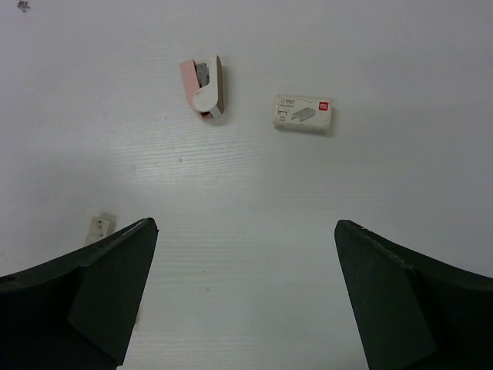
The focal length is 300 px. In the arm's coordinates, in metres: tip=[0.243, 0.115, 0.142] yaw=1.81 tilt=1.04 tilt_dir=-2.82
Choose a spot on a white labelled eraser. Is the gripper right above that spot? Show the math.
White labelled eraser: pixel (302, 113)
Spot straight below the gripper: (266, 232)
Error right in the image: about 0.036 m
Error up in the image: about 0.112 m
Image right, in the arm's axes = (cos(yaw), sin(yaw)) = (cos(1.81), sin(1.81)) = (-0.237, 0.972)
Image up, in the arm's axes = (-sin(yaw), cos(yaw)) = (-0.972, -0.237)
Move = error right * image right + error up * image up = 0.036 * (-0.237, 0.972) + 0.112 * (-0.972, -0.237) = (-0.117, 0.008) m
Goal = tip + move = (0.243, 0.115) + (-0.117, 0.008) = (0.126, 0.123) m
Length of the move = sqrt((-0.117)^2 + 0.008^2) = 0.117 m
Lined up (within 0.02 m)? 0.117 >= 0.02, so no
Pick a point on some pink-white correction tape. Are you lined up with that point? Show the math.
Pink-white correction tape: pixel (201, 76)
Spot straight below the gripper: (266, 232)
Error right in the image: about -0.061 m
Error up in the image: about 0.155 m
Image right, in the arm's axes = (cos(yaw), sin(yaw)) = (cos(1.81), sin(1.81)) = (-0.237, 0.972)
Image up, in the arm's axes = (-sin(yaw), cos(yaw)) = (-0.972, -0.237)
Move = error right * image right + error up * image up = -0.061 * (-0.237, 0.972) + 0.155 * (-0.972, -0.237) = (-0.136, -0.096) m
Goal = tip + move = (0.243, 0.115) + (-0.136, -0.096) = (0.107, 0.019) m
Length of the move = sqrt((-0.136)^2 + (-0.096)^2) = 0.166 m
Lined up (within 0.02 m)? 0.166 >= 0.02, so no
